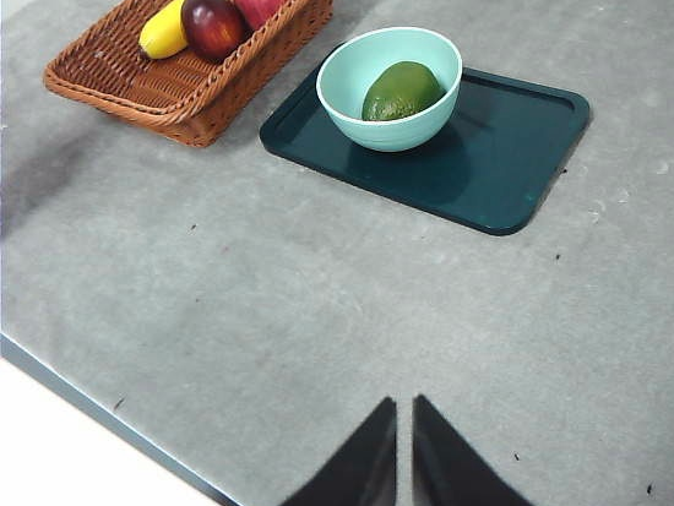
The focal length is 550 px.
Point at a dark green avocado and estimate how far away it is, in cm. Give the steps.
Position in the image: (401, 91)
Endpoints: (363, 117), (430, 72)
Size in the image = √((430 - 363)² + (117 - 72)²) = 81 px
Physical size ≈ 6.7 cm
Distance = focal length × physical size / size in the image = 550 × 6.7 / 81 = 45.5 cm
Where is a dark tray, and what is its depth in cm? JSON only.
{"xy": [515, 151], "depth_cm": 46.4}
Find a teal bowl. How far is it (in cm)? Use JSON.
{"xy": [390, 126], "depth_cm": 42.6}
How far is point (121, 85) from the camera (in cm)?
57.8
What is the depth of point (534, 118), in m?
0.482
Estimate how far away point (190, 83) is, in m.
0.570
